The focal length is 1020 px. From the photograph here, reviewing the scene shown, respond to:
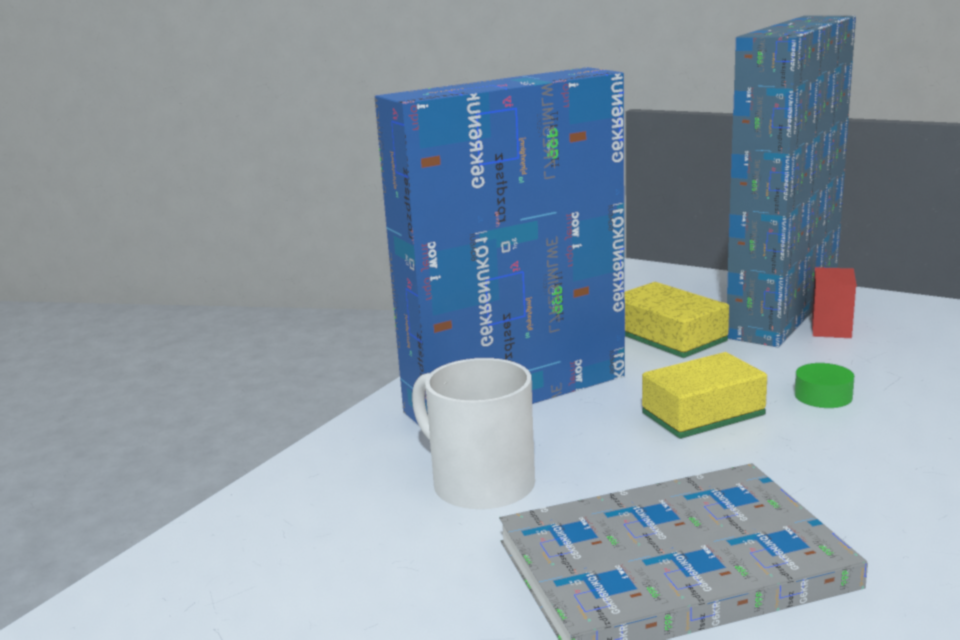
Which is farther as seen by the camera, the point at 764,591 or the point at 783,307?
the point at 783,307

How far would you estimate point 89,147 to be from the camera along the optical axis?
363.5cm

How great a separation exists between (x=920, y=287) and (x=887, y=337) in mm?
277

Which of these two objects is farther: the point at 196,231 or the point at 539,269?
the point at 196,231

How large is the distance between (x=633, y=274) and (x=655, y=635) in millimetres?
693

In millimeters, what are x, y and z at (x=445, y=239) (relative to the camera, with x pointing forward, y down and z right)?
(833, -66, -28)

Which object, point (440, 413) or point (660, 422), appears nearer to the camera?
point (440, 413)

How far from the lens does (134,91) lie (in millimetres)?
3521

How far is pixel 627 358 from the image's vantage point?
101.3 cm

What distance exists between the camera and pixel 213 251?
3.683 m

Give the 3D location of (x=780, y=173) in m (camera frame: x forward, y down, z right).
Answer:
(0.957, -0.138, 0.283)

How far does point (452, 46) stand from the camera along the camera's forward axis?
127.39 inches

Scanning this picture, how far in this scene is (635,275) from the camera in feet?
4.099

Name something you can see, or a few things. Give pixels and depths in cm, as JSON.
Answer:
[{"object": "sponge", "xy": [674, 319], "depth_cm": 100.0}]

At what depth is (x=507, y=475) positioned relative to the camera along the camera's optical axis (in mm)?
759

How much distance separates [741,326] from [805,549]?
0.403 m

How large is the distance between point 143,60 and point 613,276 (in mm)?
2965

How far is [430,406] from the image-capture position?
759 mm
